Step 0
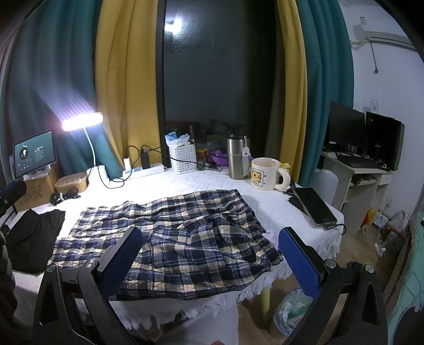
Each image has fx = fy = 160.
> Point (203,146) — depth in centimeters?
78.6
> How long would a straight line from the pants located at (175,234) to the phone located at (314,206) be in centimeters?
35.6
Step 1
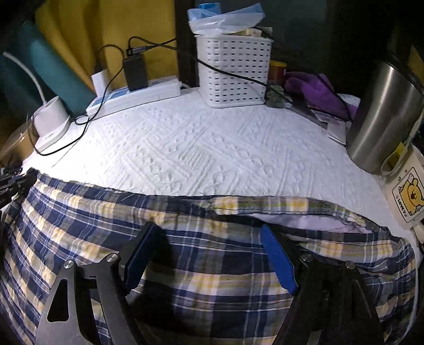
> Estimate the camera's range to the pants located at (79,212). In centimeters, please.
11.1
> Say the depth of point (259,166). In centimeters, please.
16.0
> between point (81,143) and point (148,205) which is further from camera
point (81,143)
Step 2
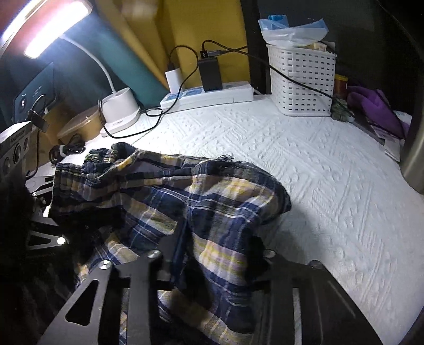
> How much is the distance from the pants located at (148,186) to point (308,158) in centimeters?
16.9
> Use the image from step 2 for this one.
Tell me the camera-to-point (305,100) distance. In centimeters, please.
19.8
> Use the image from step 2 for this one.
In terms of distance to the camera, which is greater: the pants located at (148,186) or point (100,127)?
point (100,127)
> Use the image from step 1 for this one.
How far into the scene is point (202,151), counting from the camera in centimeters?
17.3
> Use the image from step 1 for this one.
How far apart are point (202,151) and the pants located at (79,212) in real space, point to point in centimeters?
14.1
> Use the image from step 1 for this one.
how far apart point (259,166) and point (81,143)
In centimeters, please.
26.3
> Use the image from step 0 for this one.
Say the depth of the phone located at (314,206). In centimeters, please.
37.1
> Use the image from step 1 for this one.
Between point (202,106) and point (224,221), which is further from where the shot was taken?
point (202,106)
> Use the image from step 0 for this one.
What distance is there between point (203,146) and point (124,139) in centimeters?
37.8
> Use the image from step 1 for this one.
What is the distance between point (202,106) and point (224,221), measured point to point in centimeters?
19.3
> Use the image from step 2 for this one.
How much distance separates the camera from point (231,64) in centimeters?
26.8
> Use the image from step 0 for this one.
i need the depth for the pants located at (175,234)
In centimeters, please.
31.2
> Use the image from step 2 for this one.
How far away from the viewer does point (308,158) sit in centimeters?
16.2
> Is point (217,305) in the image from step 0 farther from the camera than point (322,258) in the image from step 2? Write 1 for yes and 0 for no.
1
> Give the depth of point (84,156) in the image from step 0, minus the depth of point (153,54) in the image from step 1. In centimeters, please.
34.2
